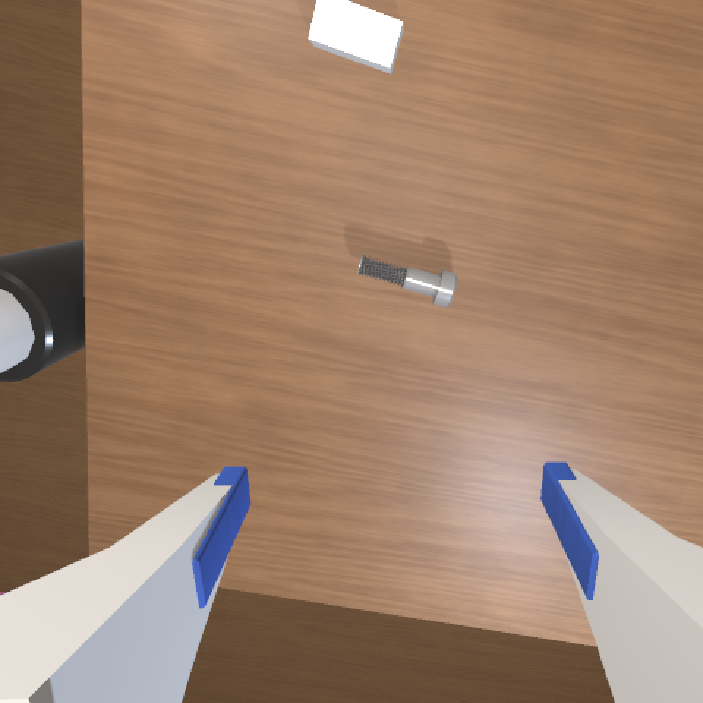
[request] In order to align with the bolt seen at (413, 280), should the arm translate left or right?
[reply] Right
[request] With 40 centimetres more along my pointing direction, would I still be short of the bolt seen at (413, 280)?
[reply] Nope
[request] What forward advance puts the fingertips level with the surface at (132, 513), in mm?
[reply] Approximately 283 millimetres
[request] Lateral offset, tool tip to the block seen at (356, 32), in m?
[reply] Left 0.021 metres
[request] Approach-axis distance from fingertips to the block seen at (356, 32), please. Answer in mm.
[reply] Approximately 249 millimetres
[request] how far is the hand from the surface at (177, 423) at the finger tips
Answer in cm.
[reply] Approximately 35.3 centimetres
